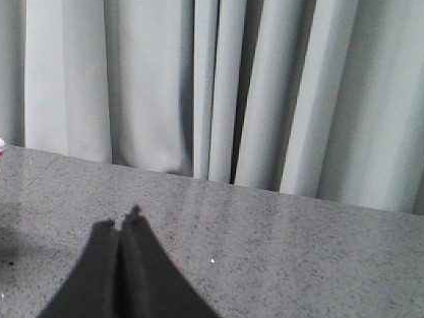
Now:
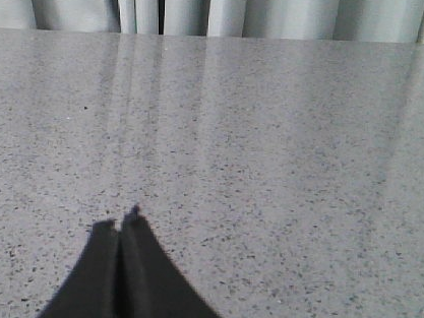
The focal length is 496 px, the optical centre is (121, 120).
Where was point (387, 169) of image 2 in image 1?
out of view
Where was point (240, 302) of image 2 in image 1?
out of view
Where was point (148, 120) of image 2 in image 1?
hidden
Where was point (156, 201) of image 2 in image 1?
out of view
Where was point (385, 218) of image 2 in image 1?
out of view
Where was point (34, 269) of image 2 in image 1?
out of view
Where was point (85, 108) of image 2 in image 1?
hidden
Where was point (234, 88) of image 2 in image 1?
[308, 277]
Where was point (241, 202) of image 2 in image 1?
out of view
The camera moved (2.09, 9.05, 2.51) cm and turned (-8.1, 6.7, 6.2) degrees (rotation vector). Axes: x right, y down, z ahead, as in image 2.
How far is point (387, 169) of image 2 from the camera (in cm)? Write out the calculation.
Same point in image 1: out of view, so can't triangulate
Estimated depth ≈ 33.2 cm
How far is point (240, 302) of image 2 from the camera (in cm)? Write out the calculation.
Same point in image 1: out of view, so can't triangulate
Estimated depth ≈ 22.1 cm
